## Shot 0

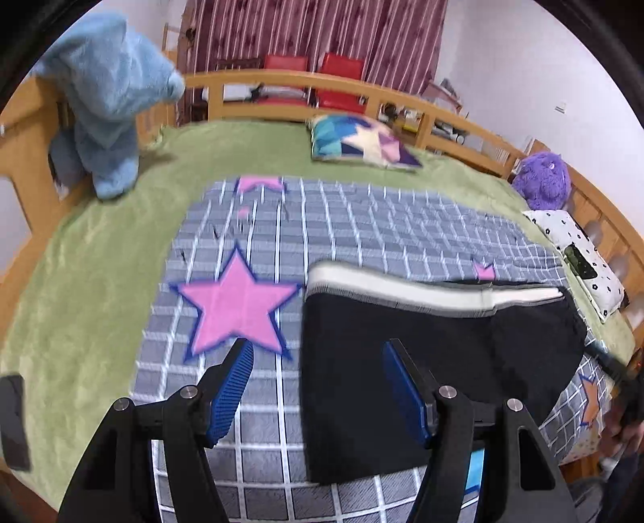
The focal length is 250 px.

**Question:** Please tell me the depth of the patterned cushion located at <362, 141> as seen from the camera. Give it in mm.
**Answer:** 663 millimeters, roughly.

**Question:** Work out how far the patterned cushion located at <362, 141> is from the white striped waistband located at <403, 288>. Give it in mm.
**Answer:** roughly 550 millimeters

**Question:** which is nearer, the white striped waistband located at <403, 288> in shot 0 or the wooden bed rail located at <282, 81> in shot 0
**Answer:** The nearer one is the white striped waistband.

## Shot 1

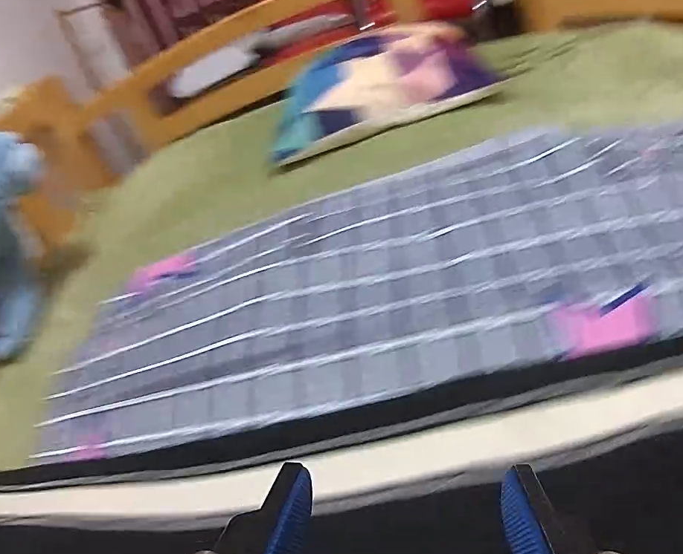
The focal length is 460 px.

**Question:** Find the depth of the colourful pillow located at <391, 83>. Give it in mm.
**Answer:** Depth: 634 millimeters.

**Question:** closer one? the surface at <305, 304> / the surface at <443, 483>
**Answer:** The surface at <443, 483>.

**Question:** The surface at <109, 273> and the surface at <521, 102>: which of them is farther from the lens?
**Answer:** The surface at <109, 273> is the farther one.

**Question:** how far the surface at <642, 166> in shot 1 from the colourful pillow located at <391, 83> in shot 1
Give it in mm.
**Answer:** About 383 millimeters apart.

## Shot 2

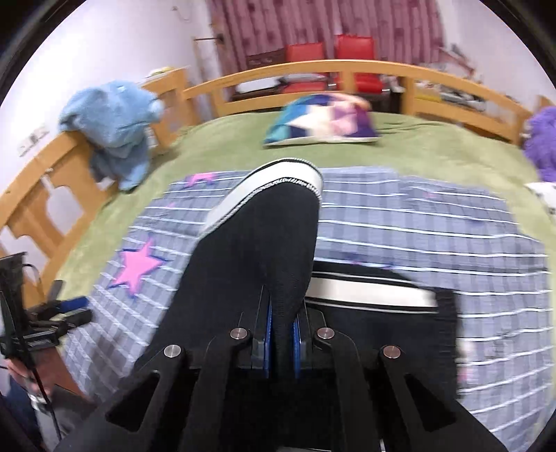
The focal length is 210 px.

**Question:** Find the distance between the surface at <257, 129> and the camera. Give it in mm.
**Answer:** 779 millimeters, roughly.

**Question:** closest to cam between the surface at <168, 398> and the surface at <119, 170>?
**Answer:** The surface at <168, 398> is nearer the lens.

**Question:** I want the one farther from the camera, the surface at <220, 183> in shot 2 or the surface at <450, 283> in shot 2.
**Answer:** The surface at <220, 183> in shot 2 is further away.

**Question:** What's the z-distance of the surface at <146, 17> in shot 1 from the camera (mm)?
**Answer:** The surface at <146, 17> in shot 1 sits about 1982 millimeters away.

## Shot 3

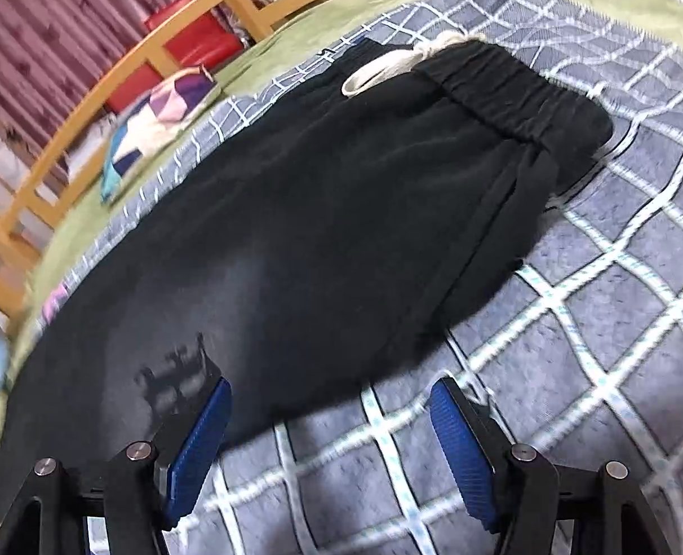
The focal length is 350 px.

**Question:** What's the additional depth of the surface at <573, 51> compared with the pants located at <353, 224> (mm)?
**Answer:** Estimated 24 millimeters.

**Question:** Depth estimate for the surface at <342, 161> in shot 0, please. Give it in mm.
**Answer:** It's about 660 millimeters away.

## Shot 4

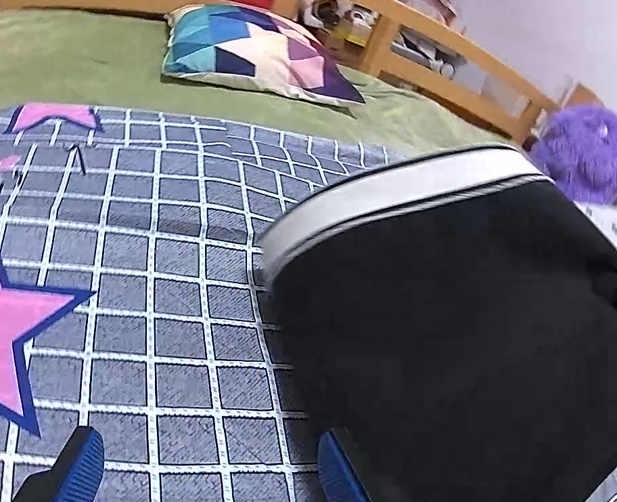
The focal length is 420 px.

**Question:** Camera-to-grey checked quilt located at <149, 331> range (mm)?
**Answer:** Maybe 260 millimeters.

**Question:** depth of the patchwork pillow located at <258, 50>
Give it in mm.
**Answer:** It's about 668 millimeters away.

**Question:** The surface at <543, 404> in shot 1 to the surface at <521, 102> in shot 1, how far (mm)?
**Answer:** I get 499 millimeters.

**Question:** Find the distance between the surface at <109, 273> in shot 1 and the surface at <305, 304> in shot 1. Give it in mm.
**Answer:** Roughly 472 millimeters in a straight line.

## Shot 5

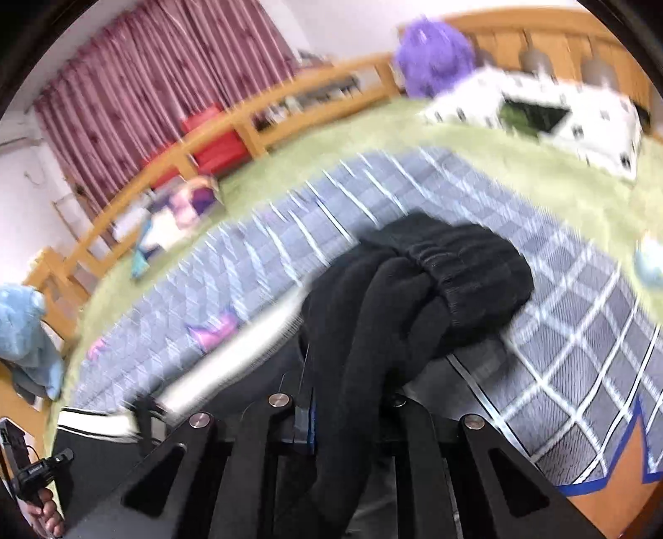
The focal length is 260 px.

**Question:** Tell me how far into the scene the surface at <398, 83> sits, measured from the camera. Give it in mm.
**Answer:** It's about 917 millimeters away.

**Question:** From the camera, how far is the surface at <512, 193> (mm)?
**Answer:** I'd estimate 248 millimeters.

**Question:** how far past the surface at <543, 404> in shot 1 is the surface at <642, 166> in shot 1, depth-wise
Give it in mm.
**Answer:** It's 134 millimeters deeper.

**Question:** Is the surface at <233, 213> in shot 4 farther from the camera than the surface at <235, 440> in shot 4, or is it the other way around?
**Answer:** The surface at <233, 213> in shot 4 is the farther one.

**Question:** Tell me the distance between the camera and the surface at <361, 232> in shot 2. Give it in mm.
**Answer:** The surface at <361, 232> in shot 2 sits about 346 millimeters away.

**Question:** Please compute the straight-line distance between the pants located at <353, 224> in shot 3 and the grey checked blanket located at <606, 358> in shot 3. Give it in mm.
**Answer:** Around 119 millimeters.

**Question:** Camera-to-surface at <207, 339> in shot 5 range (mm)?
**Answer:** Its depth is about 295 millimeters.

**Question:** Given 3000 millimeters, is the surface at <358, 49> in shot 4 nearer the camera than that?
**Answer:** yes

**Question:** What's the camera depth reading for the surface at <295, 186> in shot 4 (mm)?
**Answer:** Estimated at 456 millimeters.

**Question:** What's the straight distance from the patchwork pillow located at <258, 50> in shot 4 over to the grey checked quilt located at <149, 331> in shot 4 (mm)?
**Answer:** Just about 577 millimeters.

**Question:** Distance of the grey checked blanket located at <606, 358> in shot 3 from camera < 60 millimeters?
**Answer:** no

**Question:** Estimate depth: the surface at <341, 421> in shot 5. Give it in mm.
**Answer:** Maybe 71 millimeters.

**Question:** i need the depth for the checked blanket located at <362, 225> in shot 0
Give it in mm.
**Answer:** Around 426 millimeters.

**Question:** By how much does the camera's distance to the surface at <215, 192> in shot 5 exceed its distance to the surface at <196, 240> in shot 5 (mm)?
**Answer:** Depth difference is 110 millimeters.

